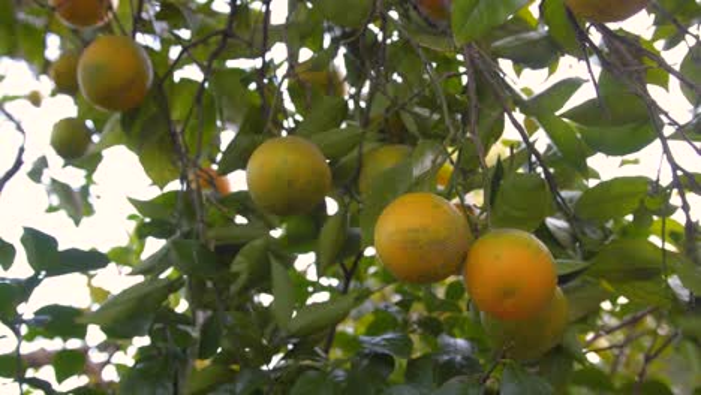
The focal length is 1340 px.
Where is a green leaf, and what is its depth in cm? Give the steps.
Pixel: (132, 307)
Opposite edges: (83, 322), (181, 282)
Span in pixels = sqrt((181 - 83)^2 + (322 - 282)^2) = 106 px
Physical span ≈ 9.3 cm
Depth = focal length * physical span / span in pixels = 1340 * 9.3 / 106 = 117.6 cm
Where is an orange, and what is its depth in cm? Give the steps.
Pixel: (421, 238)
Opposite edges: (375, 228), (468, 247)
Span in pixels = sqrt((468 - 375)^2 + (247 - 228)^2) = 95 px
Physical span ≈ 7.2 cm
Depth = focal length * physical span / span in pixels = 1340 * 7.2 / 95 = 101.6 cm
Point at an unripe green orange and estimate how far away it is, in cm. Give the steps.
Pixel: (288, 175)
Opposite edges: (246, 172), (330, 178)
Span in pixels = sqrt((330 - 246)^2 + (178 - 172)^2) = 84 px
Physical span ≈ 7.3 cm
Depth = focal length * physical span / span in pixels = 1340 * 7.3 / 84 = 116.5 cm
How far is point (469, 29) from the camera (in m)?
1.000
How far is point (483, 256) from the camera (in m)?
1.004
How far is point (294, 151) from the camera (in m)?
1.153
